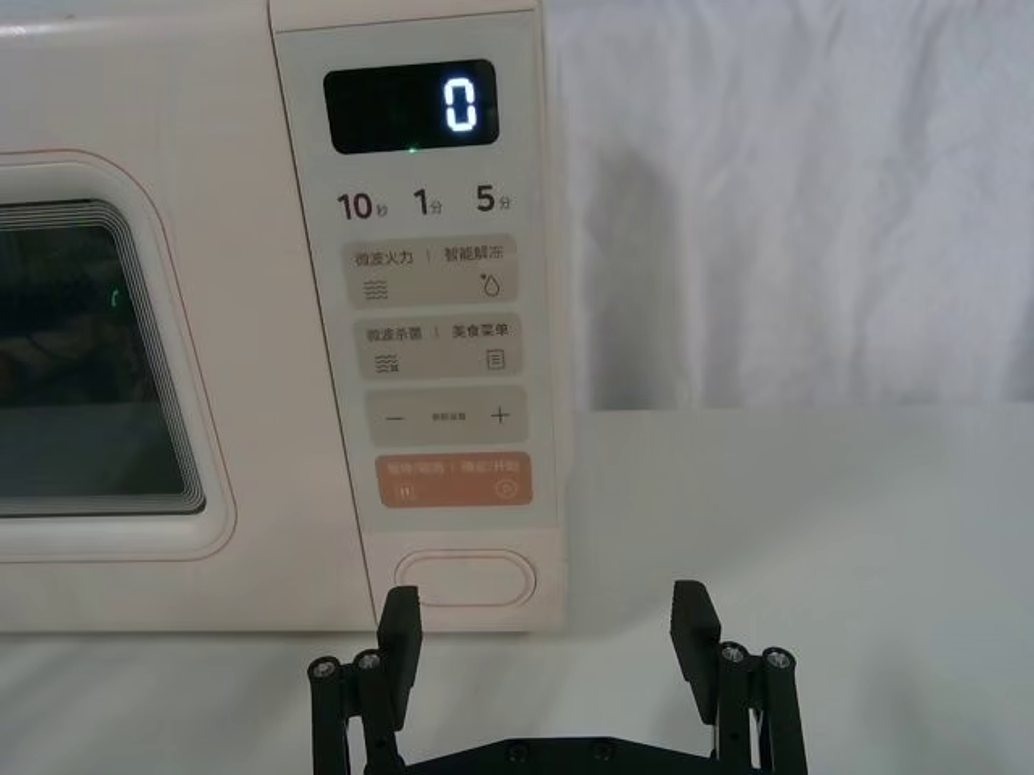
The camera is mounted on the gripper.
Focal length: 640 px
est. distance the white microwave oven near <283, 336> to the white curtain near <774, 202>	43.2 centimetres
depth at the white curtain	51.4 centimetres
